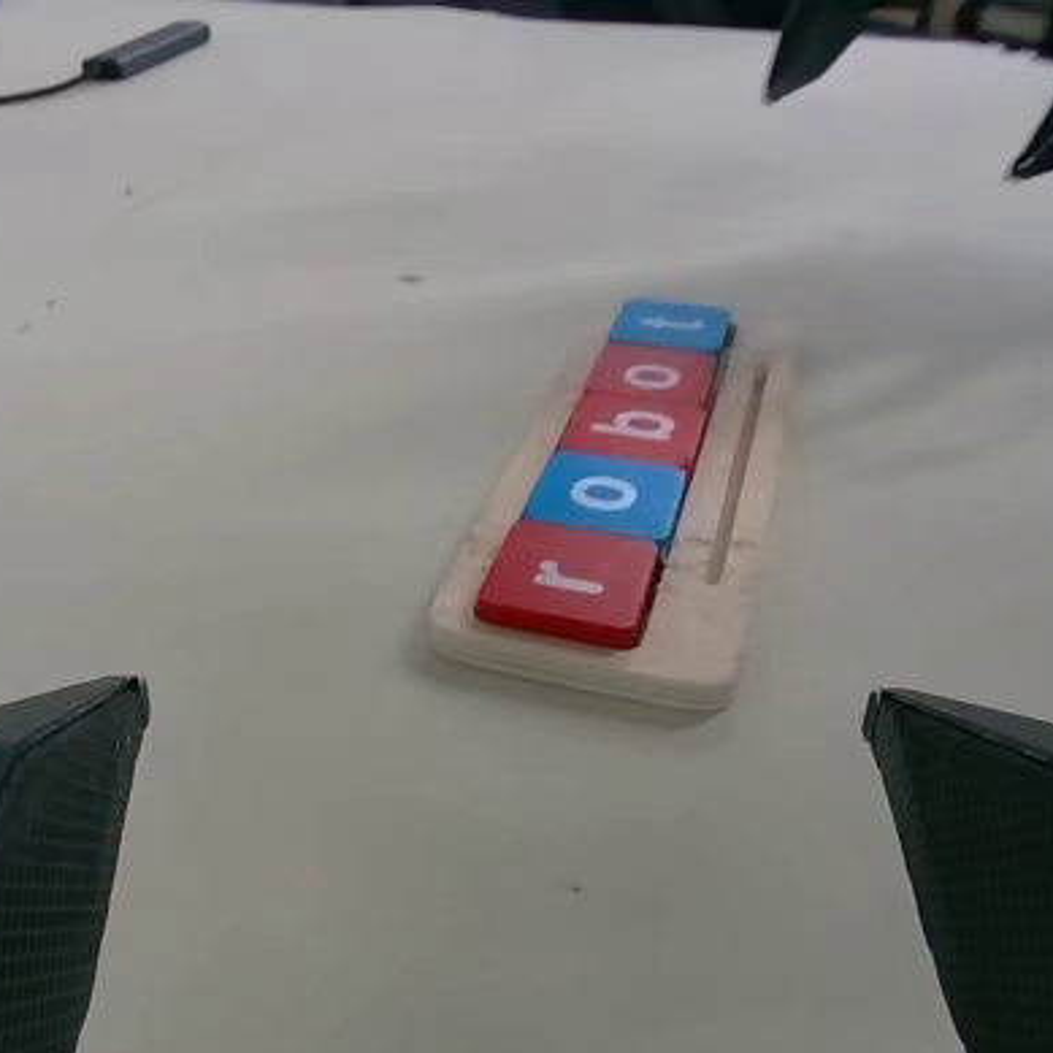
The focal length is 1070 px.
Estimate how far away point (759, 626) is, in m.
0.24
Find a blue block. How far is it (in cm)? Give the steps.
Pixel: (632, 499)
Edges: (540, 481), (678, 508)
Size in pixels = √((678 - 540)² + (508 - 481)²) = 141 px
Physical size ≈ 3.4 cm
Distance from the camera = focal length × physical size / size in pixels = 1070 × 3.4 / 141 = 25.8 cm
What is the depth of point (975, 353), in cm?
34.3
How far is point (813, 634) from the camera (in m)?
0.24
